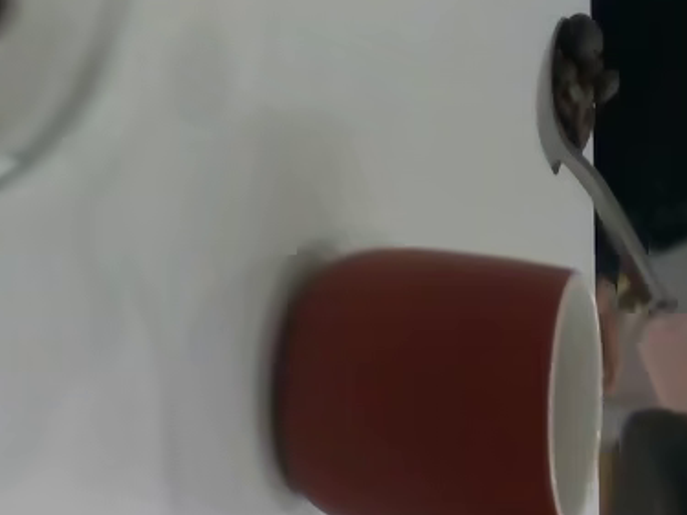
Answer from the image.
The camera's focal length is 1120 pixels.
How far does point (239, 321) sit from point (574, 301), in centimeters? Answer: 10.8 cm.
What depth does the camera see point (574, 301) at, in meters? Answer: 0.360 m.
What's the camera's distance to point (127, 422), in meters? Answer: 0.281 m.
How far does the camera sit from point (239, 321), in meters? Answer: 0.333 m.
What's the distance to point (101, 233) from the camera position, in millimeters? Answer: 269 mm.
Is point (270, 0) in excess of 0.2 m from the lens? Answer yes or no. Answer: Yes.
